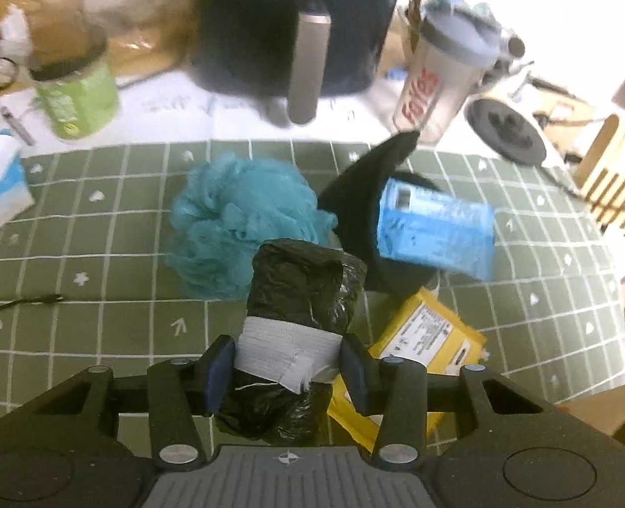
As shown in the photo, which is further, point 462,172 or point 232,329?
point 462,172

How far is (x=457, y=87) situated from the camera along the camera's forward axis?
1.185ft

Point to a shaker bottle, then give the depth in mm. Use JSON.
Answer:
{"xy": [438, 75], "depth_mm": 351}

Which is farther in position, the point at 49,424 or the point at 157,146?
the point at 157,146

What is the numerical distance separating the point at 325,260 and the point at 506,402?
0.300 feet

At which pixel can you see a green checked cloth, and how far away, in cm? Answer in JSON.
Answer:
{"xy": [56, 245], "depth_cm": 30.4}

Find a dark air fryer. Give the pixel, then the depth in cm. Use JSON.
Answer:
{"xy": [301, 10], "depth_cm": 30.8}

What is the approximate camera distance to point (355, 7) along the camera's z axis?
34.2 cm

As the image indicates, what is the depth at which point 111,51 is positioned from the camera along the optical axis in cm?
43.1

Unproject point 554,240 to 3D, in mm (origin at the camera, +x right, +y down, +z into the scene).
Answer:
(332, -19, 430)

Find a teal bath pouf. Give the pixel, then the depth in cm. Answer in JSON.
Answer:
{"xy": [236, 225], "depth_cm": 25.2}

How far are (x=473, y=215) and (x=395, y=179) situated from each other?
0.087 metres

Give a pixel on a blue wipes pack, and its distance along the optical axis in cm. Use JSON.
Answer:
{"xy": [436, 233], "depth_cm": 33.5}

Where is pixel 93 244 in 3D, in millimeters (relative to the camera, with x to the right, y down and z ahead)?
(-209, -10, 313)

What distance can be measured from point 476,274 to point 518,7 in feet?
2.450

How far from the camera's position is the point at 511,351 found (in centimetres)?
34.0

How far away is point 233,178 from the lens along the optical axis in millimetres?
265

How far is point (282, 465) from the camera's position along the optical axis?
58mm

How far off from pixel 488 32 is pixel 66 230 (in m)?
0.472

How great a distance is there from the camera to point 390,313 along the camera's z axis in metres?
0.334

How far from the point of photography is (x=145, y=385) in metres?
0.087

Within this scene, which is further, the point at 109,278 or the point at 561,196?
the point at 561,196

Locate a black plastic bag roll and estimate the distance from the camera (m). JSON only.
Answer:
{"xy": [299, 305], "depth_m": 0.143}
